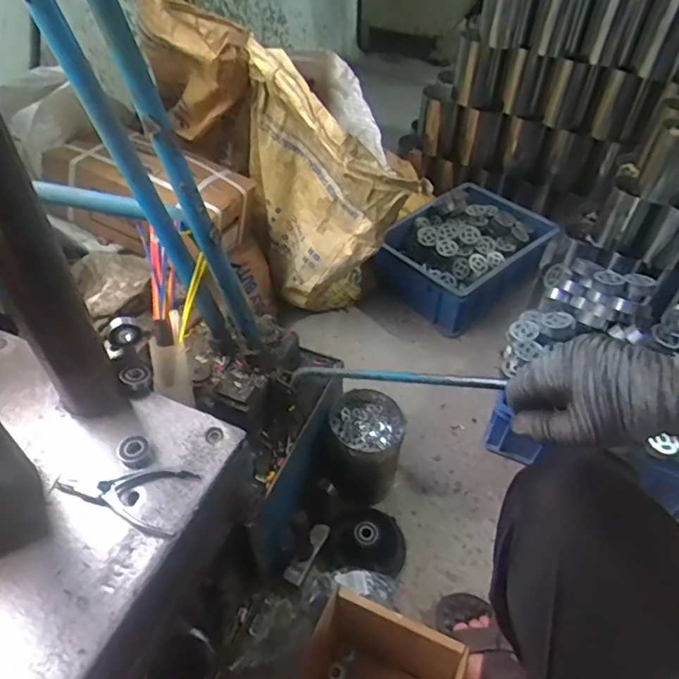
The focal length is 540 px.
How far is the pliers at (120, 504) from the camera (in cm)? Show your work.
Edge pixels: (56, 480), (178, 532)
True size parallel to the image plane ≈ 13.7 cm
Size in pixels = √((178 - 56)² + (532 - 480)²) = 133 px
Depth = focal length · true size / size in pixels = 540 · 13.7 / 133 = 55.6 cm
